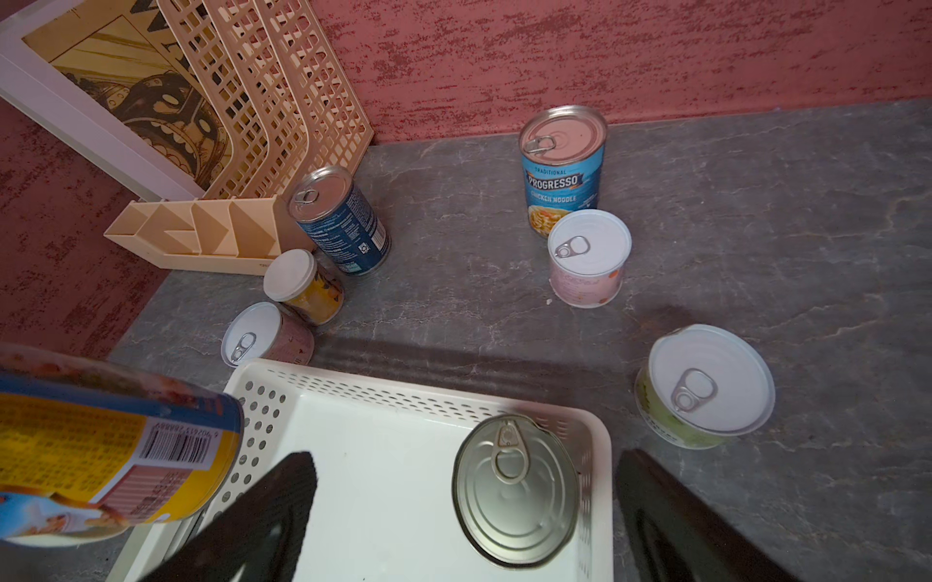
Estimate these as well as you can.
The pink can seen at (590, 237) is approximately seven centimetres in width.
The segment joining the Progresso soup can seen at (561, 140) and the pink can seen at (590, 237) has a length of ten centimetres.
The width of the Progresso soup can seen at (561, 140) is eight centimetres.
